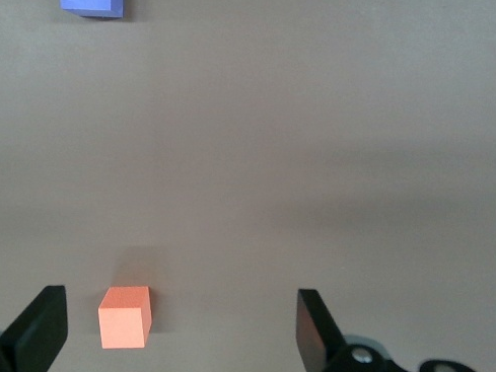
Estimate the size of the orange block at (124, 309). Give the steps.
True size ~ 8.3 cm
Endpoints: (124, 286), (126, 347)
Size in the image = sqrt((126 - 124)**2 + (347 - 286)**2) = 61 px
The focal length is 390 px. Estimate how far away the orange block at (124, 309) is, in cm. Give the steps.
Distance = focal length * true size / size in the image = 390 * 8.3 / 61 = 53.1 cm
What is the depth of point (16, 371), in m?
0.114
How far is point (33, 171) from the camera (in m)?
0.561
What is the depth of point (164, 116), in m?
0.543
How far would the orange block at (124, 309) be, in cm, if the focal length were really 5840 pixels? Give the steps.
Distance = focal length * true size / size in the image = 5840 * 8.3 / 61 = 794.6 cm
